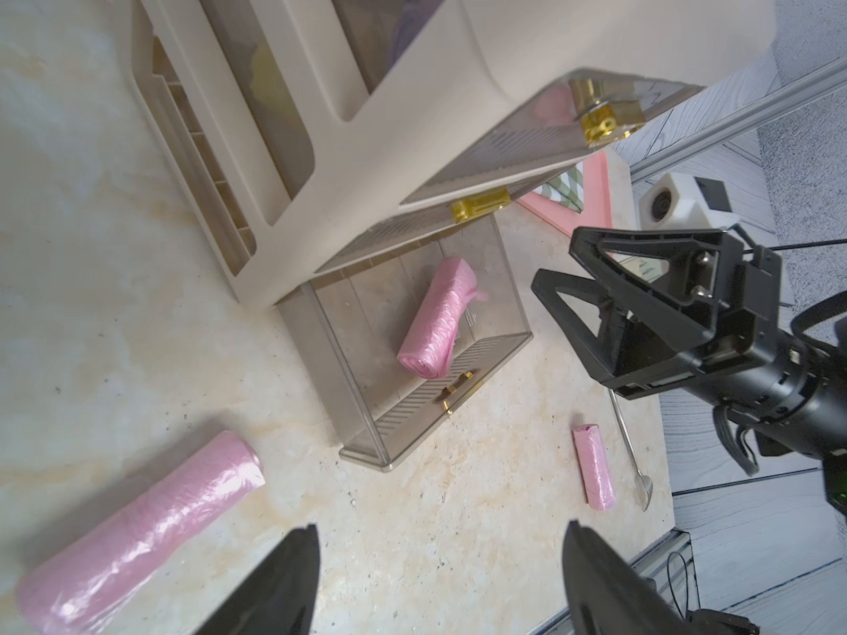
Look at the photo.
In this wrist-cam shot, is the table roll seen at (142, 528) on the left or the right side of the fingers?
left
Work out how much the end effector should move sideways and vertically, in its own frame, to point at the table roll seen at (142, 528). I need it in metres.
0.139 m to the left; 0.065 m down
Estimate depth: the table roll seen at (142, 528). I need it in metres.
approx. 0.170 m
